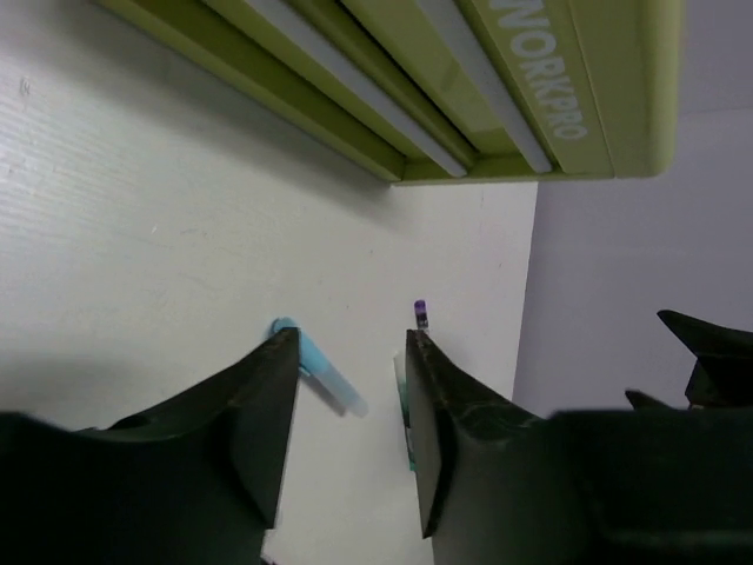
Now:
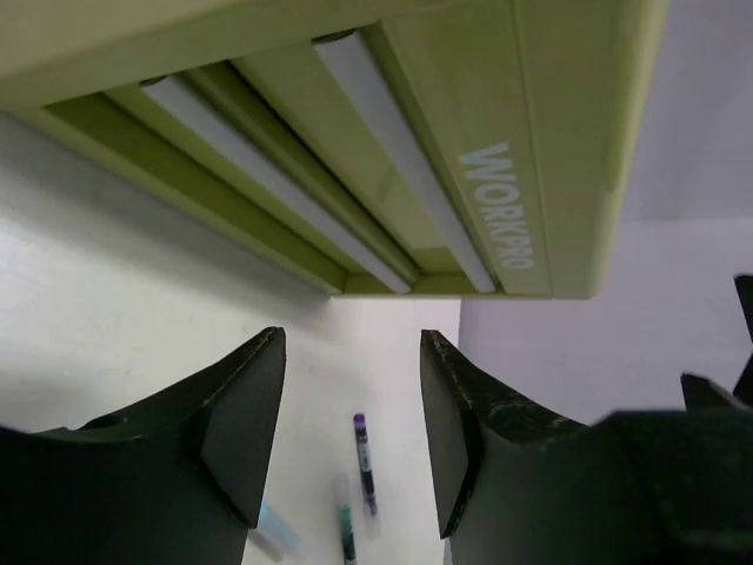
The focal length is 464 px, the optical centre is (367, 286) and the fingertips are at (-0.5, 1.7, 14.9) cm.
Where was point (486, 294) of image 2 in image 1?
[543, 175]
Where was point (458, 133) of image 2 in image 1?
out of view
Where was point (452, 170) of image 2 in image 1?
[485, 19]
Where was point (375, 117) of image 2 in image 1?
out of view
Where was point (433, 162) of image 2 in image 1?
[466, 12]
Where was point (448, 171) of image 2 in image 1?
[482, 22]
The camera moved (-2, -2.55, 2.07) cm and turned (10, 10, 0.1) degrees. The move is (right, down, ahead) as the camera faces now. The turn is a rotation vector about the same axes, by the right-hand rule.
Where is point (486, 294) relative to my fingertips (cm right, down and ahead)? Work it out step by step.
Match in image 1: (543, 175)
Lens distortion: small
Without the rotation = (543, 175) rotated by (-10, -10, -0.1) degrees = (452, 261)
Disparity in x = 452 − 486 = -34 px
Pixels from centre = 452 − 367 = 85 px
Depth = (focal length × move right − pixels from centre × move ahead) / disparity = (464 × (-2) − 85 × 2.07) / (-34) = (-928 − 175.95) / (-34) = -1103.95 / (-34) = 32.5 cm
Right of the camera = (x − centre x) × depth / focal length = (486 − 367) × 32.5 / 464 = 8.3 cm
Down from the camera = (y − centre y) × depth / focal length = (294 − 286) × 32.5 / 464 = 0.6 cm
Offset = (right, down, depth) − fingertips = (8.3, 0.6, 32.5) − (-0.5, 1.7, 14.9) = (8.8, -1.1, 17.6) cm
Between the fingers? no
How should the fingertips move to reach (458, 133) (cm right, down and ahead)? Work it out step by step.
Match in image 1: out of view, so can't triangulate
Estimated depth ≈ 15.1 cm
Right of the camera = (x − centre x) × depth / focal length = (458 − 367) × 15.1 / 464 = 3.0 cm
Down from the camera = (y − centre y) × depth / focal length = (133 − 286) × 15.1 / 464 = -5.0 cm
Offset = (right, down, depth) − fingertips = (3.0, -5.0, 15.1) − (-0.5, 1.7, 14.9) = (3.5, -6.7, 0.2) cm
Between the fingers? no
